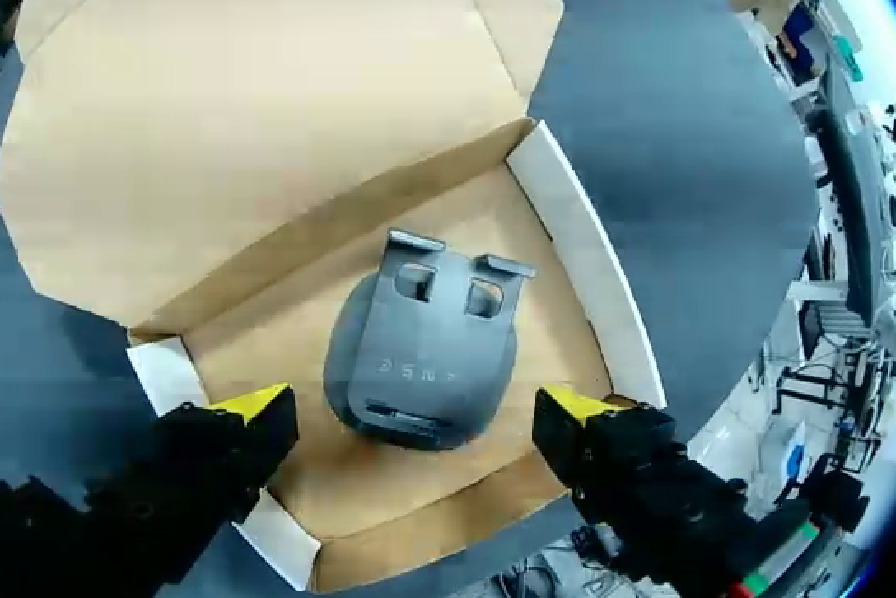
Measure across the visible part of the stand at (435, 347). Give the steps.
True span ≈ 7.6 cm
Opposite edges: (336, 320), (511, 368)
Span in pixels = √((511 − 336)² + (368 − 320)²) = 181 px
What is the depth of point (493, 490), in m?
0.139
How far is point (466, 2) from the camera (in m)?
0.098
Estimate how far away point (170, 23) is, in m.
0.075
